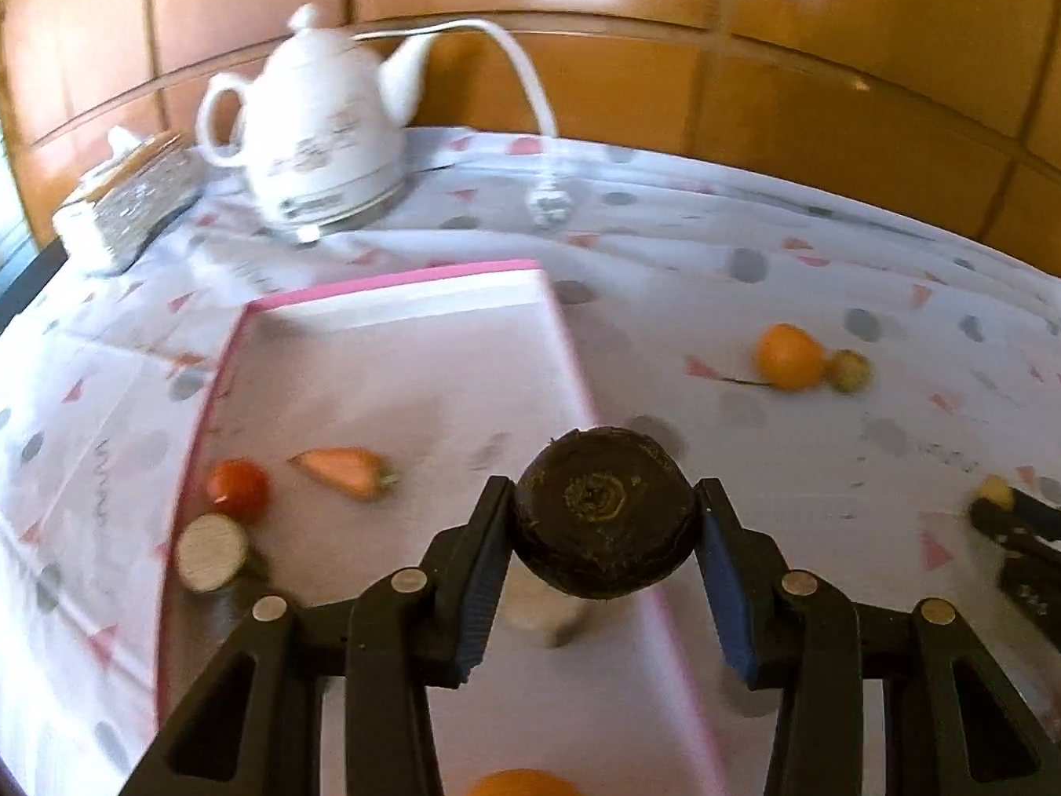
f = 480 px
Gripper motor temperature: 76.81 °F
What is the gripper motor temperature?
76.81 °F
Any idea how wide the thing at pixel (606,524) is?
Approx. 4.1 centimeters.
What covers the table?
The table is covered with a white cloth patterned with grey dots and reddish triangles.
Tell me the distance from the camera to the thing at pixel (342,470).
Approx. 17.5 centimeters.
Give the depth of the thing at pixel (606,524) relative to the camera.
Approx. 9.7 centimeters.
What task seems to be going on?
Picking and placing toy-like produce
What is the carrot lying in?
The carrot is lying in a shallow white tray with a pink rim.
